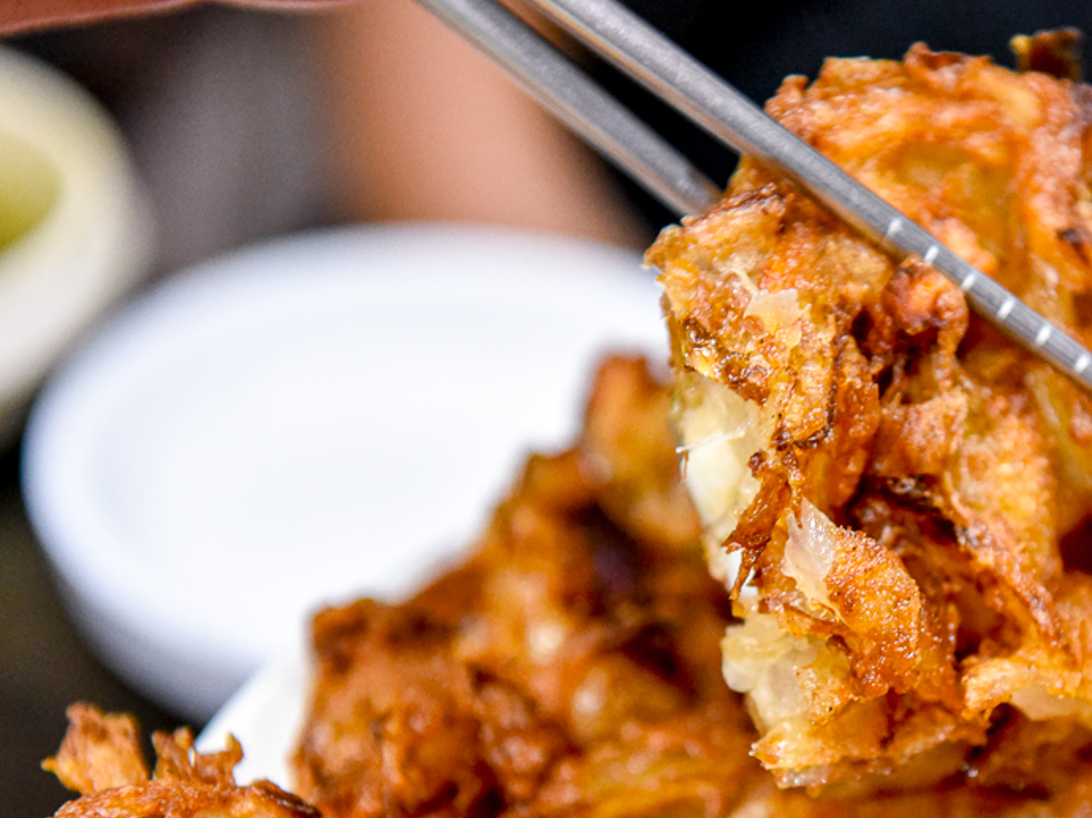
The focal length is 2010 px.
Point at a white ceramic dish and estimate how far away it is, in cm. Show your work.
Position in the image: (306, 434)
Endpoints: (62, 573), (633, 258)
Apparent size = √((633 − 62)² + (573 − 258)²) = 652 px
Actual size ≈ 13.2 cm
Distance = focal length × actual size / apparent size = 2010 × 13.2 / 652 = 40.7 cm
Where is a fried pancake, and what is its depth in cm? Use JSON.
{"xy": [985, 450], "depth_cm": 20.7}
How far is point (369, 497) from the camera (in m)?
0.40
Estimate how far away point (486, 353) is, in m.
0.43
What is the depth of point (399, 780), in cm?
22.5
